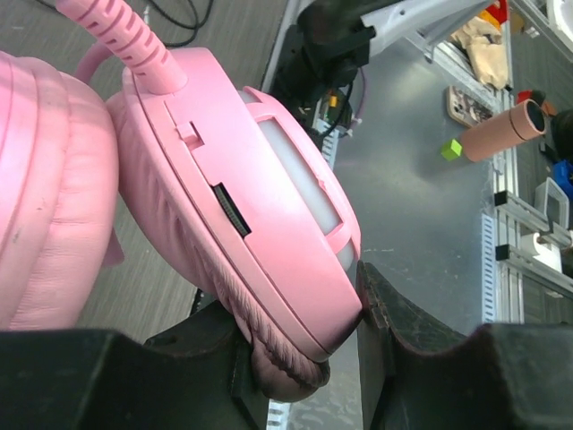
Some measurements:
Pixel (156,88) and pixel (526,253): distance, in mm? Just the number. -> 801
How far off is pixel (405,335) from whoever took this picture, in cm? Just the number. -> 7
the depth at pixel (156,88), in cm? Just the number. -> 10
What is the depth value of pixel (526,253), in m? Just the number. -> 0.71
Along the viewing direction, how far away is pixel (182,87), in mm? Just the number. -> 99
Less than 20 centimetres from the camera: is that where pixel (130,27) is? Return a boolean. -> True
